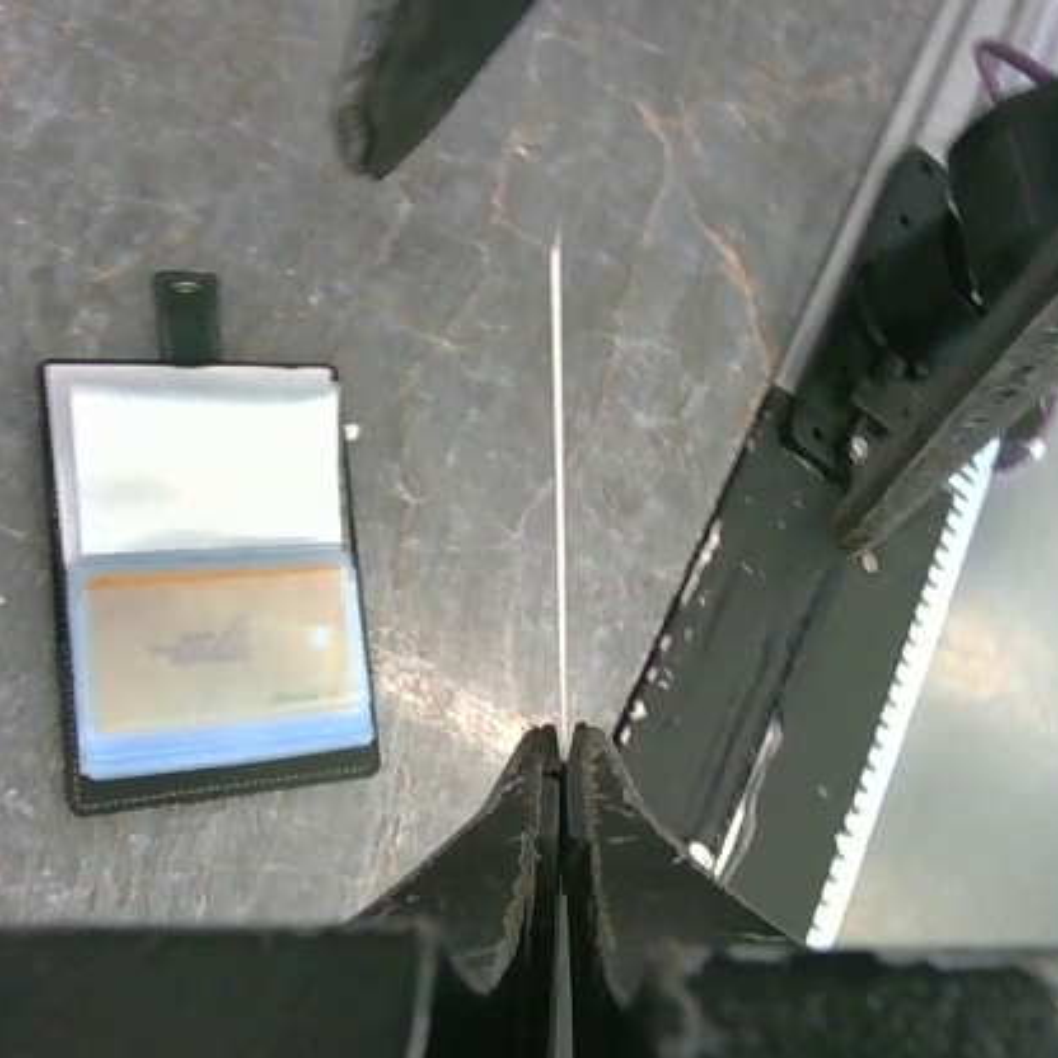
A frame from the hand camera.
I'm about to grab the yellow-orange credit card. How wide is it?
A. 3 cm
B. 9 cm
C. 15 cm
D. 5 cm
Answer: D
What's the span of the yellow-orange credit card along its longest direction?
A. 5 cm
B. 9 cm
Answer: B
